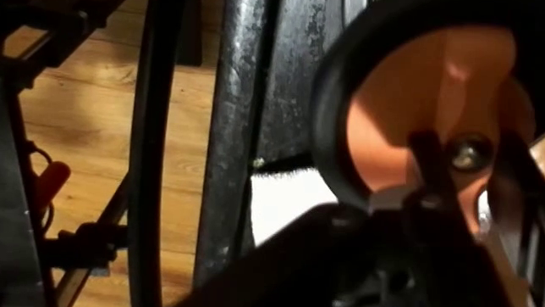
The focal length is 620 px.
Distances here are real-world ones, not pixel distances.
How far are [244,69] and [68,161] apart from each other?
121.0cm

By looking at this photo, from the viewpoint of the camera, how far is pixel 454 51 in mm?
151

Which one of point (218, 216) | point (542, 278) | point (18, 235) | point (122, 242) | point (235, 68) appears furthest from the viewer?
point (122, 242)

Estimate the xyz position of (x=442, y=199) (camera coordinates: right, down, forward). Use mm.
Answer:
(35, 10, 126)

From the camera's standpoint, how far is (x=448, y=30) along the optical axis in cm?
14.9

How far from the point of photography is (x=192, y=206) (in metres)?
1.499

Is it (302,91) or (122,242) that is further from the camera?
(122,242)

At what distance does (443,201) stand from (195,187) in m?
1.368

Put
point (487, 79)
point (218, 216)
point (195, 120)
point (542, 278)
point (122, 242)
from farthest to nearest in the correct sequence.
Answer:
1. point (195, 120)
2. point (122, 242)
3. point (218, 216)
4. point (487, 79)
5. point (542, 278)

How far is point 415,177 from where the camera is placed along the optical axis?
0.147 meters

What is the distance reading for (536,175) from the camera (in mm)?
137

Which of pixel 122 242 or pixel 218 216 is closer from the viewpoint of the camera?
pixel 218 216

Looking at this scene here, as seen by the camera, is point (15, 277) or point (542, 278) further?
point (15, 277)

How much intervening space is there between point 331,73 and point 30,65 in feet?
0.835

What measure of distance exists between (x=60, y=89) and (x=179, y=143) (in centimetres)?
26.7

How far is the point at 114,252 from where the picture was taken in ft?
1.742

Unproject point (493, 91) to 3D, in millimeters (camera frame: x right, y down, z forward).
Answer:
(57, -16, 153)

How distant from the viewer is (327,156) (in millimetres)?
168

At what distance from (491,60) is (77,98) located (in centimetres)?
130.1

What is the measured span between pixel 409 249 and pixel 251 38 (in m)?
0.231

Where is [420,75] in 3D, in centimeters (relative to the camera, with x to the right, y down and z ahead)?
(3.8, -2.0, 15.4)

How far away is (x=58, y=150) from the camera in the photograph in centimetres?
144.3

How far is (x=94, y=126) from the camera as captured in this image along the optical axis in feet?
4.588
